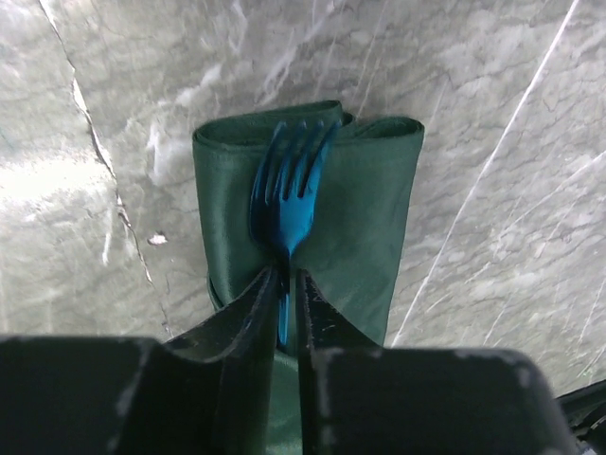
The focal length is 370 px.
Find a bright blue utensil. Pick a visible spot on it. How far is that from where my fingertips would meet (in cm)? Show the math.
Where the fingertips would meet: pixel (287, 274), depth ≈ 14.9 cm
Bright blue utensil: pixel (282, 198), depth ≈ 12.5 cm
Forward = object depth - fingertip depth = 12.5 - 14.9 = -2.4 cm
Right of the fingertips ≈ -0.1 cm
Down from the fingertips ≈ -2.8 cm
Straight-line distance = √(forward² + right² + down²) = √((-2.4)² + (-0.1)² + (-2.8)²) = 3.7 cm
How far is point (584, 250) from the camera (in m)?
0.234
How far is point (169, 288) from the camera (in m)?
0.159
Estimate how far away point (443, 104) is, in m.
0.152
